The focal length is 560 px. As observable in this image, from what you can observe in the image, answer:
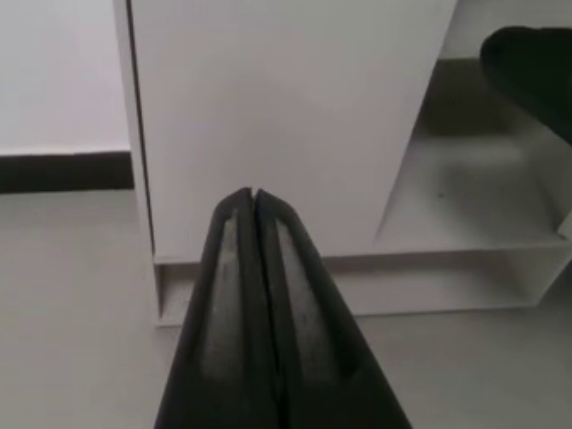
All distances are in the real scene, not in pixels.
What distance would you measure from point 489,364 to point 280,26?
0.440 m

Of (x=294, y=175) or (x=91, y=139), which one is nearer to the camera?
(x=294, y=175)

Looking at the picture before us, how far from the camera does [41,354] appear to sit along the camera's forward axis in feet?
1.803

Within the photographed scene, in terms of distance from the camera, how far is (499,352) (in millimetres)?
637

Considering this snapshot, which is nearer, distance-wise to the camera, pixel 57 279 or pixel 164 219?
pixel 164 219

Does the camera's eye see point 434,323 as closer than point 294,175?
No

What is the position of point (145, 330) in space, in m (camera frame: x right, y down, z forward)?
(-0.153, 0.127, 0.588)

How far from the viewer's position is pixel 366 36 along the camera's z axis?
386 millimetres

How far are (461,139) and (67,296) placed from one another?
46.4cm

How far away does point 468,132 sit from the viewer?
2.083 ft

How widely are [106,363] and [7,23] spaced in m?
0.365

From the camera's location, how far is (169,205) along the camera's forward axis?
46.2 cm

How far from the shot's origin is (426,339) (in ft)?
2.084

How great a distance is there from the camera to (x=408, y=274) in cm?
66.6

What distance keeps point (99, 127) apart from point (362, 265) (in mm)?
349

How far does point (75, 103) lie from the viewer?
61.7cm

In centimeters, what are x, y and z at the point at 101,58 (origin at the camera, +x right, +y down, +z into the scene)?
(-20.0, -16.8, 58.7)

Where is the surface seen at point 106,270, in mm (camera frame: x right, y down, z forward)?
(-209, 66, 626)

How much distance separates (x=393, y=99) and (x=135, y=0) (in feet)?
0.651

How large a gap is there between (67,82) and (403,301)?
0.451m

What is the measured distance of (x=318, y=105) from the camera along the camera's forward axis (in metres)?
0.418
